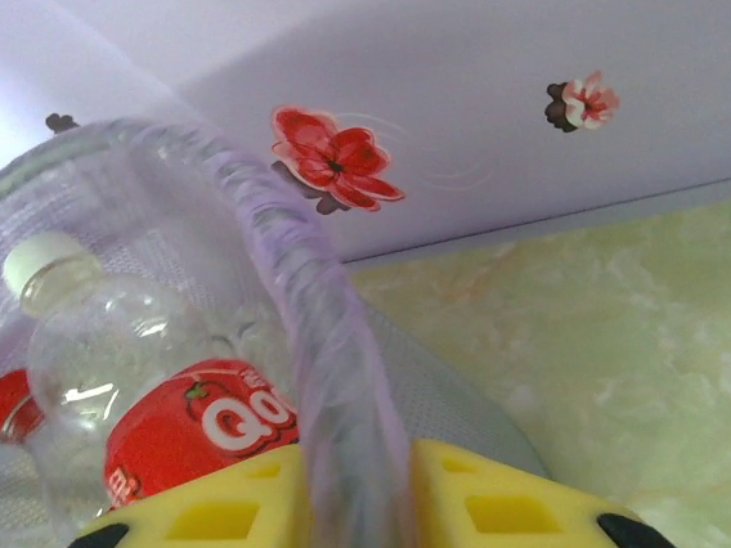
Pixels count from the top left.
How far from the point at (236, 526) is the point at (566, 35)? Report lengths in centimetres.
I'd say 25.6 cm.
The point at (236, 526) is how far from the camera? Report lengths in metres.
About 0.071 m.
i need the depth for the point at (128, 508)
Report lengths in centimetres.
The camera is 6.7 cm from the point at (128, 508).
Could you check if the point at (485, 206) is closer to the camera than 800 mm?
yes
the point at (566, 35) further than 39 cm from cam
no
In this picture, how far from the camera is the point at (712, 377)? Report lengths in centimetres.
I'd say 28.3 cm.
